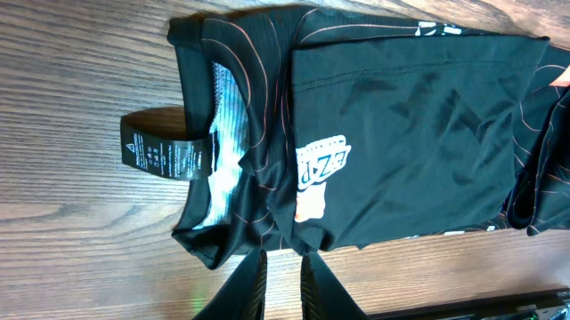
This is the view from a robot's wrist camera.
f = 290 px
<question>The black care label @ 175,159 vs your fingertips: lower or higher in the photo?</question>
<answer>higher</answer>
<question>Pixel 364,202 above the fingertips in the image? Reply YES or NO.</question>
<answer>YES</answer>
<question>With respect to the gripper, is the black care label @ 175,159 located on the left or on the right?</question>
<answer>left</answer>
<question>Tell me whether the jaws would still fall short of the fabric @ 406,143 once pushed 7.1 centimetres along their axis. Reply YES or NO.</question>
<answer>YES</answer>
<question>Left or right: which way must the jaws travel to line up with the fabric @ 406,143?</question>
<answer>right</answer>
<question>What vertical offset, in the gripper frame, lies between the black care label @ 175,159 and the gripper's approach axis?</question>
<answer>up: 0.3 centimetres</answer>
